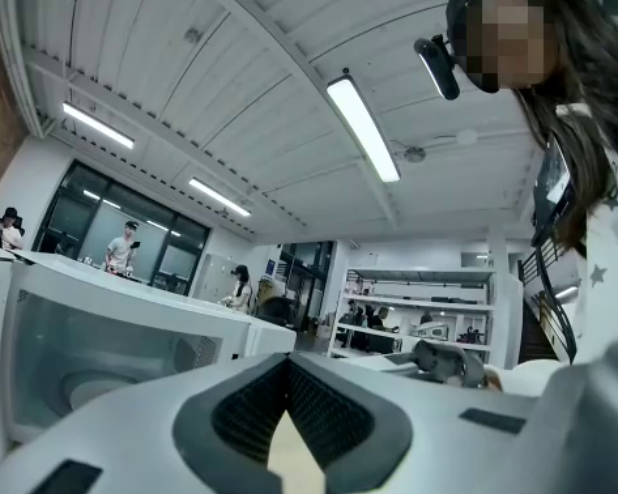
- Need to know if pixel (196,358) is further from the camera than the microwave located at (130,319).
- yes
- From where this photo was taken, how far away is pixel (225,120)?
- 195.2 centimeters
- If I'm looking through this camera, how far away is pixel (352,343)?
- 284.7 centimeters
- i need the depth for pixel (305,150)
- 228.9 centimeters
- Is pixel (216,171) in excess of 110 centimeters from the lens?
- yes
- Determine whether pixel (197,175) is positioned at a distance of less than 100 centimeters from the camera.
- no
